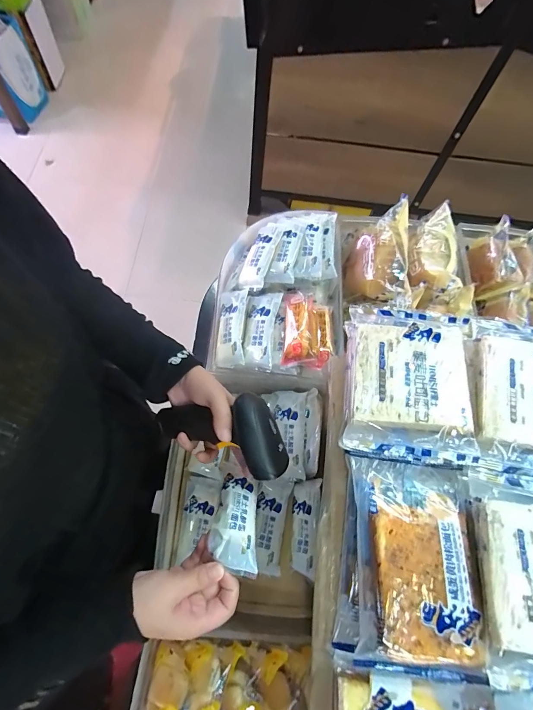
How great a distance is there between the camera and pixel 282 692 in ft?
1.108

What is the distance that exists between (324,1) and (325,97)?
0.777 feet

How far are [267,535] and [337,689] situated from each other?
0.195 m

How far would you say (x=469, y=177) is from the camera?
1.435 m

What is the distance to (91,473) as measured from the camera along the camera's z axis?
323 mm

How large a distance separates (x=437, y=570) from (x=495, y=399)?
15.2 centimetres

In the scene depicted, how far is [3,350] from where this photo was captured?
0.677 ft

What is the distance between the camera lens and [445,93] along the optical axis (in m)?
1.217

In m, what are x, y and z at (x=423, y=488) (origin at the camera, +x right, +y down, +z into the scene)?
(0.136, 0.119, 0.301)

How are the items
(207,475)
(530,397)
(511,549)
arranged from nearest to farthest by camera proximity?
(511,549) → (530,397) → (207,475)

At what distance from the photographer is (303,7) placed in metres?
1.067

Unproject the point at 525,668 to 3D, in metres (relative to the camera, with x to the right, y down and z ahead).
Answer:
(0.174, 0.213, 0.228)

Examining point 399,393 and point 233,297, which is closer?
point 399,393

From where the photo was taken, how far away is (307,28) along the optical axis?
3.622 feet

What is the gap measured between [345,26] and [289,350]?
3.726 feet

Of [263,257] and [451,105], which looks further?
[451,105]

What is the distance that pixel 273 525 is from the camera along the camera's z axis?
43.4 centimetres

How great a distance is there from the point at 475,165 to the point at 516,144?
0.125 m

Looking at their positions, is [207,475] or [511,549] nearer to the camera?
[511,549]

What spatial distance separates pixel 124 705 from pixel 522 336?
1.162m

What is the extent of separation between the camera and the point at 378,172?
147.4cm

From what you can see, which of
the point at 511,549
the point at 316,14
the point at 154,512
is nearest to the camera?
the point at 511,549

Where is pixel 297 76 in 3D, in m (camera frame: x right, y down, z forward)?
(0.095, -0.896, 1.205)
